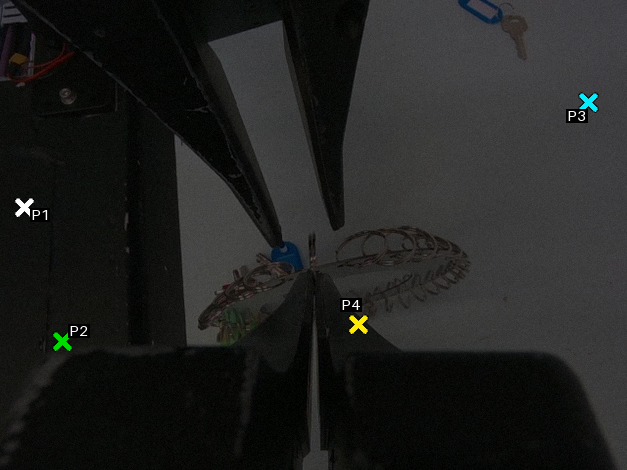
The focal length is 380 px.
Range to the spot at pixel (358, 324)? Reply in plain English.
The spot at pixel (358, 324) is at a depth of 3.7 inches.
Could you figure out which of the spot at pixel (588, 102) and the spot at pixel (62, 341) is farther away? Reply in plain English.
Given the spot at pixel (588, 102) and the spot at pixel (62, 341), the farther one from the lens is the spot at pixel (588, 102).
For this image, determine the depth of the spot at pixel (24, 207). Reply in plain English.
Seen from the camera, the spot at pixel (24, 207) lies at a depth of 12.2 inches.
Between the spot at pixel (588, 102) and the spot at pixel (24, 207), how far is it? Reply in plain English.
In the real scene, the spot at pixel (24, 207) and the spot at pixel (588, 102) are separated by 19.8 inches, point to point.
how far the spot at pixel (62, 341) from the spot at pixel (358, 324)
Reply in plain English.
A string stretched from the spot at pixel (62, 341) to the spot at pixel (358, 324) would measure 11.0 inches.
